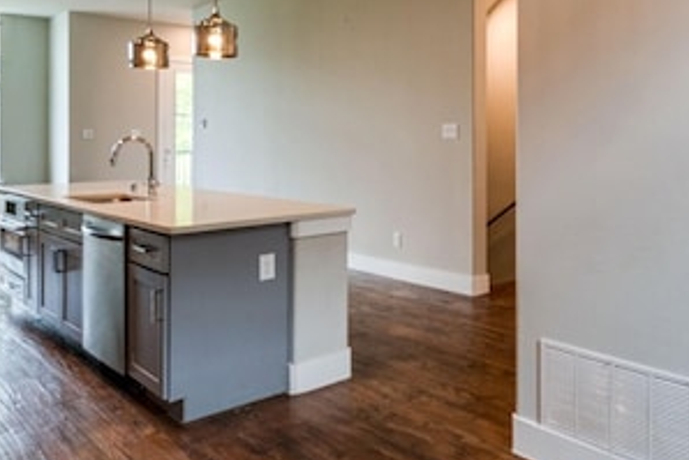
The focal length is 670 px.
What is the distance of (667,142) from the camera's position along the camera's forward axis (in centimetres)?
199

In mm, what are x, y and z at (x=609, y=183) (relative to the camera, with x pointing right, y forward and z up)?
(916, 2182, 159)

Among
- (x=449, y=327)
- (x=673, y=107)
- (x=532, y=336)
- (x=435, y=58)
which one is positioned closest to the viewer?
(x=673, y=107)

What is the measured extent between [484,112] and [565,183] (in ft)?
9.03

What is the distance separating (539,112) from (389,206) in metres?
3.45

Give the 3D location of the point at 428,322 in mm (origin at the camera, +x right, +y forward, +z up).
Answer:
(591, 4522, -595)

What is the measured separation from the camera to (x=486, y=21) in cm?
513

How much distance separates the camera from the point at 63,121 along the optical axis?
9210 millimetres

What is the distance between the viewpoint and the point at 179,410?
3214mm

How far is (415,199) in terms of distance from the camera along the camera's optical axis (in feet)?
18.2

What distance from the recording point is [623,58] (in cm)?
208

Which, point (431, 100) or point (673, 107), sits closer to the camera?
point (673, 107)

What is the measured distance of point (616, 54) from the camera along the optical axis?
2096 millimetres

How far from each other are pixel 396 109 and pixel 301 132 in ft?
4.80

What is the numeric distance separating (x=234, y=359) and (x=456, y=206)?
8.04ft

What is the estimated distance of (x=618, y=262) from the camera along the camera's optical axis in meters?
2.19

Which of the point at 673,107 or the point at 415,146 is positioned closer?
the point at 673,107

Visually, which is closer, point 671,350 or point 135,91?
point 671,350

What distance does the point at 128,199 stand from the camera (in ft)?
14.0

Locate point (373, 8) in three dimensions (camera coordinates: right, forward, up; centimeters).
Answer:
(27, 578, 200)

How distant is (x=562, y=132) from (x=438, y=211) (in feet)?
9.92

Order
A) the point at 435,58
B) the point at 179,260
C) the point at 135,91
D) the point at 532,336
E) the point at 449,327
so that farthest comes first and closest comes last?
the point at 135,91 → the point at 435,58 → the point at 449,327 → the point at 179,260 → the point at 532,336

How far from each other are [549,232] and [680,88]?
28.7 inches
